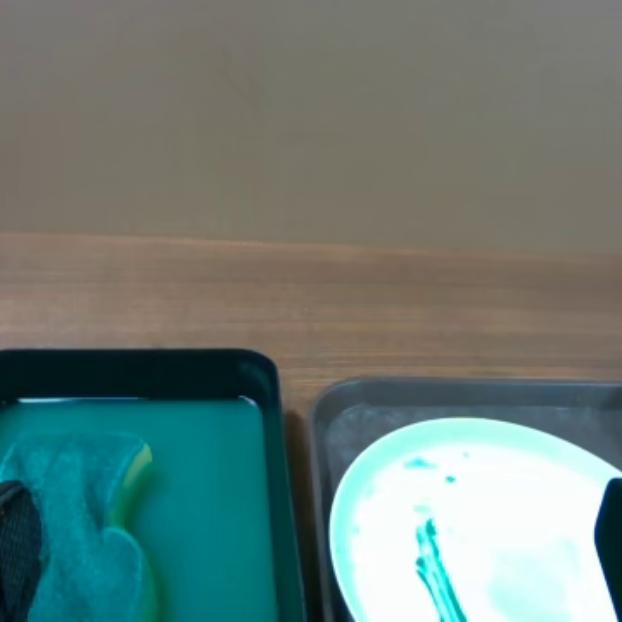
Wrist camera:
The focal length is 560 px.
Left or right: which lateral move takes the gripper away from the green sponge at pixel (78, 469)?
right
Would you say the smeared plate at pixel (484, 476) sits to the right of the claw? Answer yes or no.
yes
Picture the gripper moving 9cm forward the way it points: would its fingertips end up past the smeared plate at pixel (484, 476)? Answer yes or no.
no
